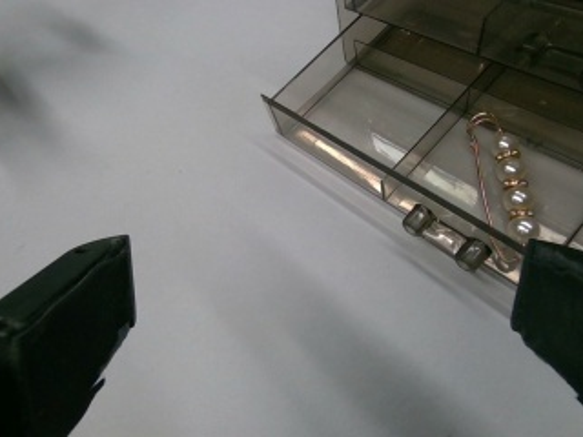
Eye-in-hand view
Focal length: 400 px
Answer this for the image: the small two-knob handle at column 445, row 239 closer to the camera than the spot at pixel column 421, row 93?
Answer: Yes
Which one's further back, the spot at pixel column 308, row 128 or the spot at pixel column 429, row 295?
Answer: The spot at pixel column 308, row 128
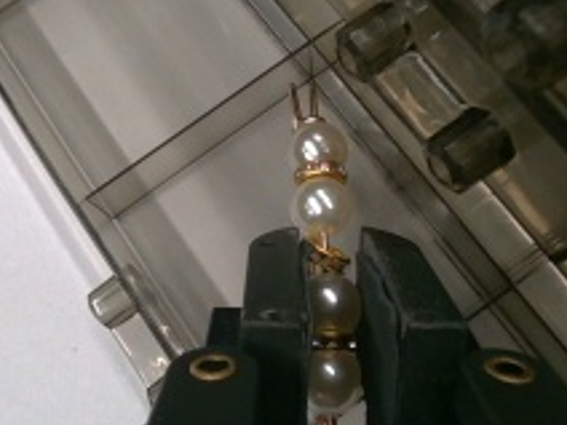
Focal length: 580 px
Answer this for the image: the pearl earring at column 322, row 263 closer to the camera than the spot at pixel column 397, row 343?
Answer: No
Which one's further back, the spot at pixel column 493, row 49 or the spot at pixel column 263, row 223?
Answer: The spot at pixel column 263, row 223
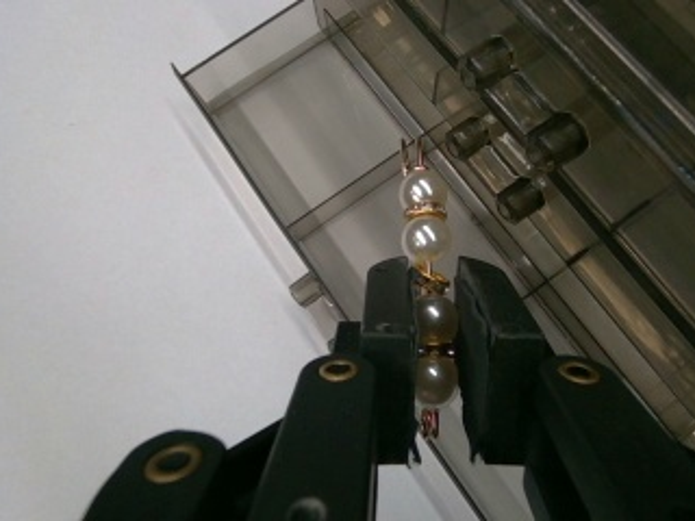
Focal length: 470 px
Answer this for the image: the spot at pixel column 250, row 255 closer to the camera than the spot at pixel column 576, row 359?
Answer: No
